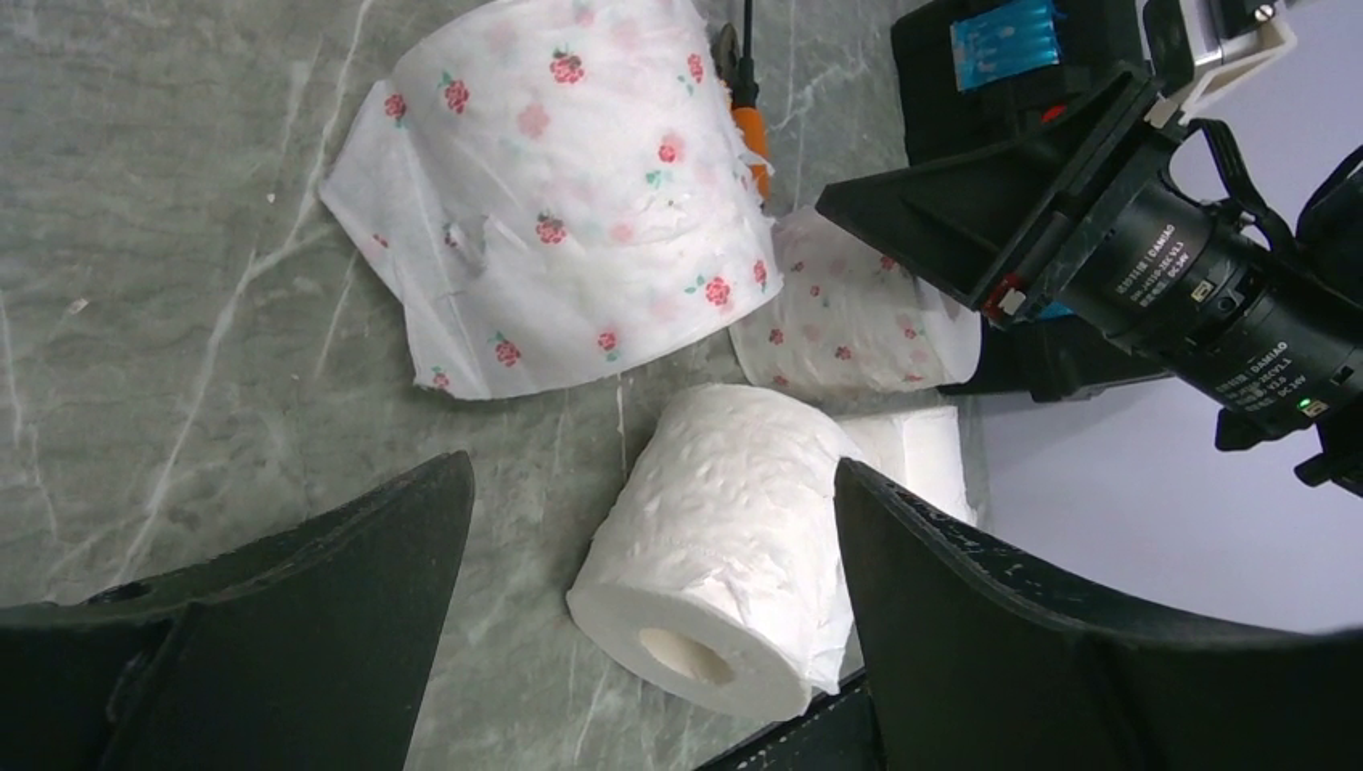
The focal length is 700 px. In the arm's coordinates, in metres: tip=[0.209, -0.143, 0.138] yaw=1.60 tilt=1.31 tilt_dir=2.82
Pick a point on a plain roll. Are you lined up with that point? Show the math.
Plain roll: at (708, 598)
Going straight down, the gripper lands at: (349, 501)
Gap right in the image ~ 0.085 m
Gap up in the image ~ -0.029 m
Image right, in the arm's axes = (cos(yaw), sin(yaw)) = (cos(1.60), sin(1.60)) = (-0.029, 1.000)
Image up, in the arm's axes = (-sin(yaw), cos(yaw)) = (-1.000, -0.029)
Move = gap right * image right + gap up * image up = 0.085 * (-0.029, 1.000) + (-0.029) * (-1.000, -0.029) = (0.027, 0.086) m
Target = tip + move = (0.209, -0.143) + (0.027, 0.086) = (0.236, -0.057) m
Distance to move = sqrt(0.027**2 + 0.086**2) = 0.090 m
Lined up (within 0.02 m)? 0.090 >= 0.02, so no
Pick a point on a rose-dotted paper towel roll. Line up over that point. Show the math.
Rose-dotted paper towel roll: at (542, 199)
Going straight down, the gripper lands at: (349, 501)
Gap right in the image ~ 0.009 m
Gap up in the image ~ 0.088 m
Image right, in the arm's axes = (cos(yaw), sin(yaw)) = (cos(1.60), sin(1.60)) = (-0.029, 1.000)
Image up, in the arm's axes = (-sin(yaw), cos(yaw)) = (-1.000, -0.029)
Move = gap right * image right + gap up * image up = 0.009 * (-0.029, 1.000) + 0.088 * (-1.000, -0.029) = (-0.088, 0.006) m
Target = tip + move = (0.209, -0.143) + (-0.088, 0.006) = (0.121, -0.137) m
Distance to move = sqrt((-0.088)**2 + 0.006**2) = 0.088 m
Lined up already (within 0.02 m)? 0.088 >= 0.02, so no
